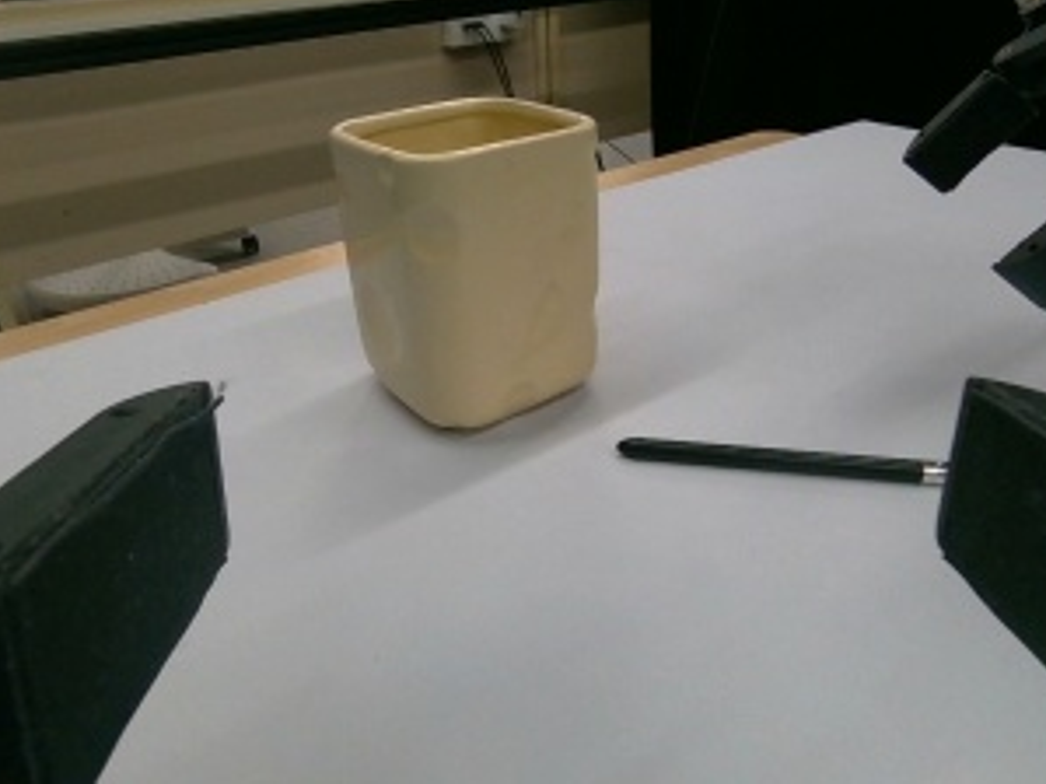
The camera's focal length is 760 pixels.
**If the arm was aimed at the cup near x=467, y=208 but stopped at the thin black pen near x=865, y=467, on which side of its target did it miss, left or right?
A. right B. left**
A

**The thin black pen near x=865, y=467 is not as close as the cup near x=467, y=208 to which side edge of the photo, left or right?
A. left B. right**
A

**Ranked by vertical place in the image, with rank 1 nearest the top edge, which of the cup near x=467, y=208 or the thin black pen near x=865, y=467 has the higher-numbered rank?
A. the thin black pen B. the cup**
A

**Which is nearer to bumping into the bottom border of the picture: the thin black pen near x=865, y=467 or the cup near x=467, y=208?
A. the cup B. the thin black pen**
B

